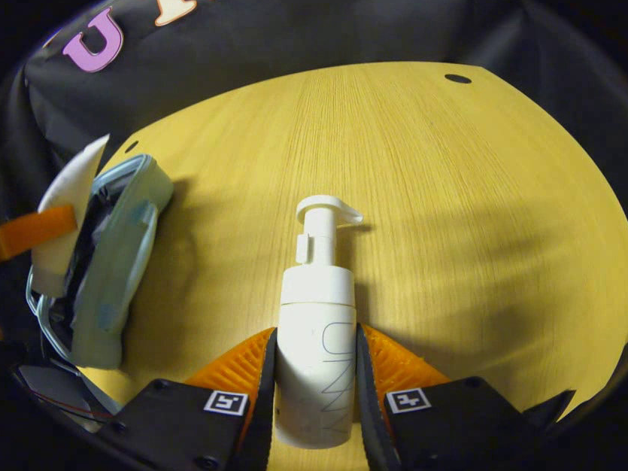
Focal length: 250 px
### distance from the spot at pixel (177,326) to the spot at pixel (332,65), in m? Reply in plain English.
Straight-line distance, the spot at pixel (177,326) to the spot at pixel (332,65): 0.691 meters.

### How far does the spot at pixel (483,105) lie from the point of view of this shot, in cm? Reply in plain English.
The depth of the spot at pixel (483,105) is 25.8 centimeters.

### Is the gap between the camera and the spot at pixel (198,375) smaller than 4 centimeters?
No.

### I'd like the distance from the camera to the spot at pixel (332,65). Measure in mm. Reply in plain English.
In this image, the depth of the spot at pixel (332,65) is roughly 481 millimeters.

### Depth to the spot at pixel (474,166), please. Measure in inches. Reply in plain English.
The range from the camera to the spot at pixel (474,166) is 8.0 inches.

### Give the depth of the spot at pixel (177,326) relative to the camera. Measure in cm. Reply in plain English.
The distance between the lens and the spot at pixel (177,326) is 19.5 centimeters.

